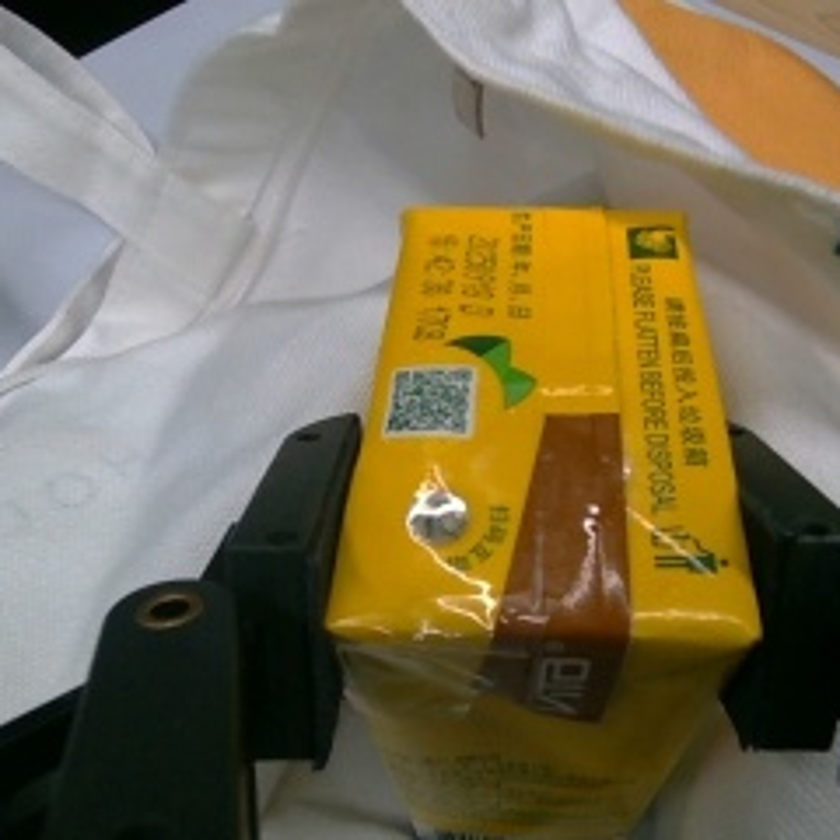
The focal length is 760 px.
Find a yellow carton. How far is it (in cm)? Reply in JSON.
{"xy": [547, 621], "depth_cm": 7.2}
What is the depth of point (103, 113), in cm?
18.8
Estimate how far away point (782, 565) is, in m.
0.070
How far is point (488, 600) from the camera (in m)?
0.073
